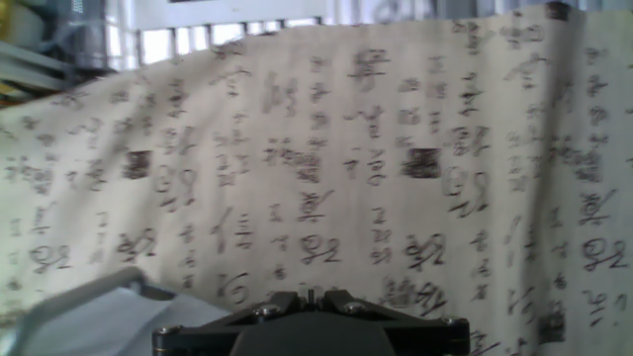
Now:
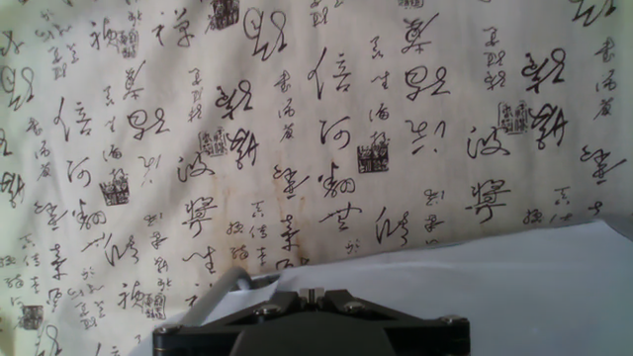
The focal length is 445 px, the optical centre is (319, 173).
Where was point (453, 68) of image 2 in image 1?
[342, 240]
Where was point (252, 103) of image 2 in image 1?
[153, 250]
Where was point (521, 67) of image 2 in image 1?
[403, 247]
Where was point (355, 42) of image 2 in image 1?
[255, 205]
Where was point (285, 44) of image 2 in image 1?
[190, 200]
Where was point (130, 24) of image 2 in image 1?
[45, 164]
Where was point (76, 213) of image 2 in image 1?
out of view
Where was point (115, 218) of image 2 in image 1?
out of view
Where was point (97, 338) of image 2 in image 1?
out of view
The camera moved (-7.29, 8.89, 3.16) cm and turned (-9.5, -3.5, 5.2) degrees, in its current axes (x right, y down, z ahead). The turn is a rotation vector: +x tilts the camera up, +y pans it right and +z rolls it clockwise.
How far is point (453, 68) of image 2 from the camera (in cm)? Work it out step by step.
Match in image 1: (342, 240)
Lens distortion: small
Corrected for the turn = (342, 240) rotated by (9.5, 3.5, -5.2) degrees = (372, 162)
Disparity in y = 162 - 68 = 94 px
Pixels from centre = 162 - 173 = -11 px
Depth = (focal length * move down - pixels from centre * move ahead) / disparity = (445 * 8.89 - (-11) * 3.16) / 94 = (3956.05 - (-34.76)) / 94 = 3990.81 / 94 = 42.5 cm
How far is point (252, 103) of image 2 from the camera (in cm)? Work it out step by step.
Match in image 1: (153, 250)
Lens distortion: small
Corrected for the turn = (153, 250) rotated by (9.5, 3.5, -5.2) degrees = (190, 188)
Disparity in y = 188 - 103 = 85 px
Pixels from centre = 188 - 173 = 15 px
Depth = (focal length * move down - pixels from centre * move ahead) / disparity = (445 * 8.89 - 15 * 3.16) / 85 = (3956.05 - 47.4) / 85 = 3908.65 / 85 = 46.0 cm
